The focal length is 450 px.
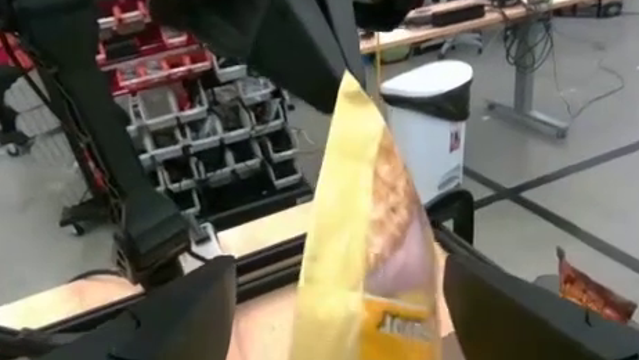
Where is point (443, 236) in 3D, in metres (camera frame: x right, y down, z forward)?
(0.168, 0.077, 0.618)

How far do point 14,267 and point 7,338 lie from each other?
2166mm

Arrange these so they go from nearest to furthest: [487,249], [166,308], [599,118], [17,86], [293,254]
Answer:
[166,308]
[293,254]
[487,249]
[17,86]
[599,118]

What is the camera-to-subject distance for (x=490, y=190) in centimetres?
236.2

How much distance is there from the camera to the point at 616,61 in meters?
3.79

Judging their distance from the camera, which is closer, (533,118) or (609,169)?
(609,169)

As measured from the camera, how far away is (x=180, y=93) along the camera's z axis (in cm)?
204.9

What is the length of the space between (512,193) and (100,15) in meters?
2.08

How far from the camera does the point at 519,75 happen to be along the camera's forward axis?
2927 millimetres

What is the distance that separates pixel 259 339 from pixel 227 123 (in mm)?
1772

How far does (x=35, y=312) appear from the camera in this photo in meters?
0.60

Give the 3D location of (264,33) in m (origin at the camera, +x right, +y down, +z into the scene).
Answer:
(-0.018, -0.047, 0.144)

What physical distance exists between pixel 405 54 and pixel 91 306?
4.10 m

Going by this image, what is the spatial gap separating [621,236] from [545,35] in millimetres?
1198

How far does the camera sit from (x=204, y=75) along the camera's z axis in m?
2.09

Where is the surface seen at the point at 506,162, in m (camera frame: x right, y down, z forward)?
(1.058, -0.095, 2.593)

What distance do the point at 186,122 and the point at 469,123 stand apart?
6.518 ft

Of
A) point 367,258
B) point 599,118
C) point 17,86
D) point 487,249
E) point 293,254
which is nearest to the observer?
point 367,258

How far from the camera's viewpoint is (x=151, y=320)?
0.224 feet

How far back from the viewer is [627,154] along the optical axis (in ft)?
8.15

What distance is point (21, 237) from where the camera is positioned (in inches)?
98.28

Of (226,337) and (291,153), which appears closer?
(226,337)

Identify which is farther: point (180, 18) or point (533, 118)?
point (533, 118)
